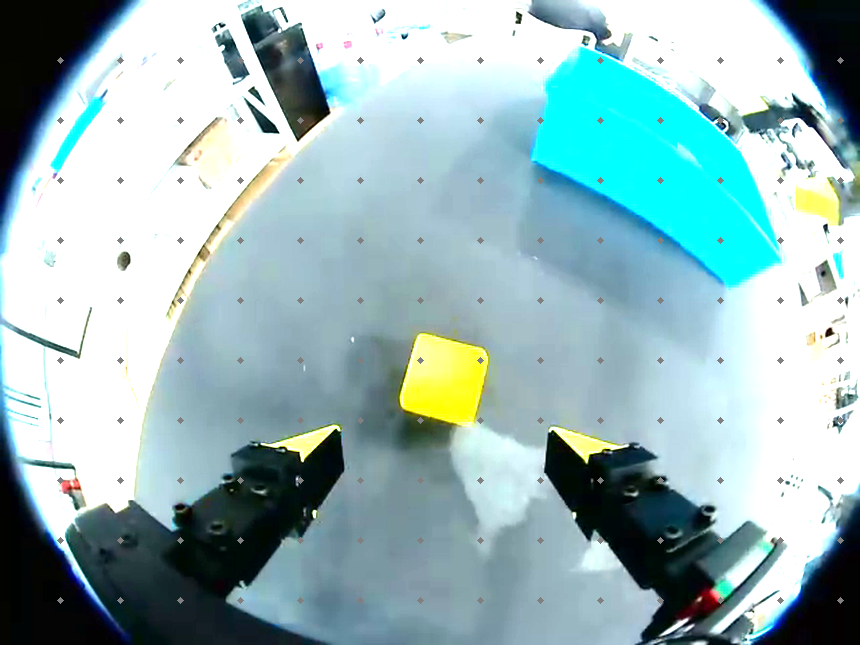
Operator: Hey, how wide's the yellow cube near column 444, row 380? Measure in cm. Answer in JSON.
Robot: {"value_cm": 3.1}
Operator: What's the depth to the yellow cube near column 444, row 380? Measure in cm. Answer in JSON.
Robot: {"value_cm": 11.4}
